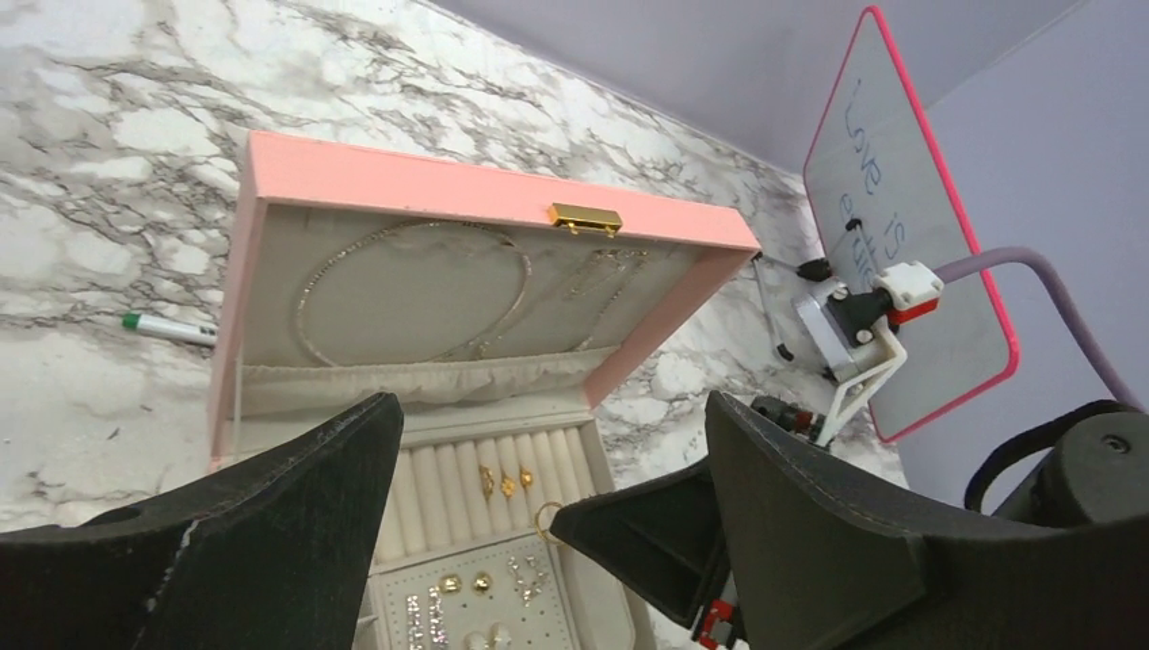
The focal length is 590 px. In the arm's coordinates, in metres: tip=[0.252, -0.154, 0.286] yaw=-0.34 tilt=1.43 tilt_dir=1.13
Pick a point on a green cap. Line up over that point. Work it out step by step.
Green cap: at (132, 321)
Going straight down, the gripper lands at: (307, 558)
Gap right in the picture: about -0.123 m
Gap up in the picture: about 0.118 m
Picture right, in the arm's axes = (cos(yaw), sin(yaw)) = (cos(-0.34), sin(-0.34)) = (0.943, -0.333)
Picture up, in the arm's axes = (-sin(yaw), cos(yaw)) = (0.333, 0.943)
Move = gap right * picture right + gap up * picture up = -0.123 * (0.943, -0.333) + 0.118 * (0.333, 0.943) = (-0.077, 0.152) m
Target = tip + move = (0.252, -0.154) + (-0.077, 0.152) = (0.175, -0.002) m
Distance to move = sqrt((-0.077)^2 + 0.152^2) = 0.170 m
Already lined up (within 0.02 m)? 0.170 >= 0.02, so no
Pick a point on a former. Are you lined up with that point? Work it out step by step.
Former: at (548, 467)
Going straight down, the gripper lands at: (307, 558)
Gap right in the picture: about 0.123 m
Gap up in the picture: about 0.058 m
Picture right, in the arm's axes = (cos(yaw), sin(yaw)) = (cos(-0.34), sin(-0.34)) = (0.943, -0.333)
Picture up, in the arm's axes = (-sin(yaw), cos(yaw)) = (0.333, 0.943)
Move = gap right * picture right + gap up * picture up = 0.123 * (0.943, -0.333) + 0.058 * (0.333, 0.943) = (0.135, 0.014) m
Target = tip + move = (0.252, -0.154) + (0.135, 0.014) = (0.387, -0.140) m
Distance to move = sqrt(0.135^2 + 0.014^2) = 0.136 m
Lined up (within 0.02 m)? 0.136 >= 0.02, so no
